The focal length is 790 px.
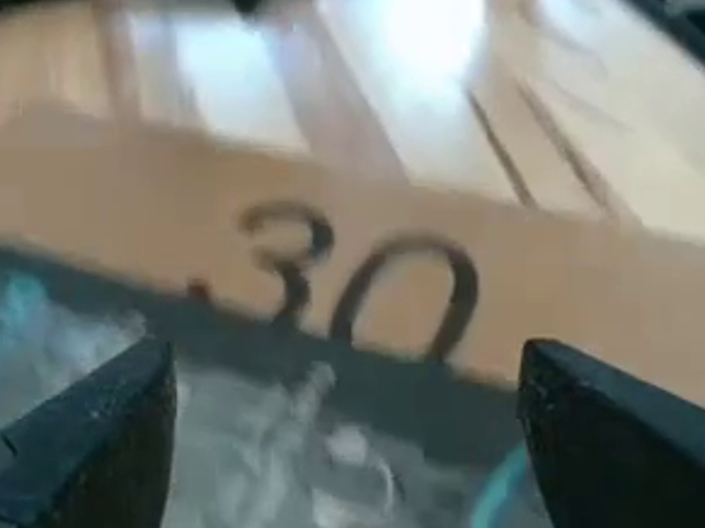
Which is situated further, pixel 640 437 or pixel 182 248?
pixel 182 248

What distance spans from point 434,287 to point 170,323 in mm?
72

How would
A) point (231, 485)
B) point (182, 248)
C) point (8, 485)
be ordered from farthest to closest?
point (182, 248) > point (231, 485) > point (8, 485)

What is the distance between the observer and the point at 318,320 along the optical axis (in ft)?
0.684

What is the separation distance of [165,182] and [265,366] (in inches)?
3.41

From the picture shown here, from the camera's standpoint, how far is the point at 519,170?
408mm

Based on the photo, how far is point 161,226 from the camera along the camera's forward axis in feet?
0.784

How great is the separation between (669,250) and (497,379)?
0.066 m

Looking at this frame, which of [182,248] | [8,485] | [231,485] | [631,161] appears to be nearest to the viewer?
[8,485]

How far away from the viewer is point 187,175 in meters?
0.257

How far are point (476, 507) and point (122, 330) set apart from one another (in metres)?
0.102

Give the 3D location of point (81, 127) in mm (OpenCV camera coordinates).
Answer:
(-101, -51, 279)

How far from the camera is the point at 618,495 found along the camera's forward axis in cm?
8.3

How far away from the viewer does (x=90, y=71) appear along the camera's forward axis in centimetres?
50.6

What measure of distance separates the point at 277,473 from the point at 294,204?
94mm

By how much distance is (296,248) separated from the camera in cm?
22.9

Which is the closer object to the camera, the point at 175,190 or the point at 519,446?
the point at 519,446

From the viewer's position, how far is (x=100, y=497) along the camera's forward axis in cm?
7.4

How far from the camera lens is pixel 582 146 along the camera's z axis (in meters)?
0.418

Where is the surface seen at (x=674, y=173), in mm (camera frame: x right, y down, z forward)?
(155, -44, 399)

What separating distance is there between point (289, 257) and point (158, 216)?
4.7cm

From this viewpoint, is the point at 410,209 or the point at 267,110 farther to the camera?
the point at 267,110

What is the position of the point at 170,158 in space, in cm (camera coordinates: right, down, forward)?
(-6.3, -3.6, 26.4)
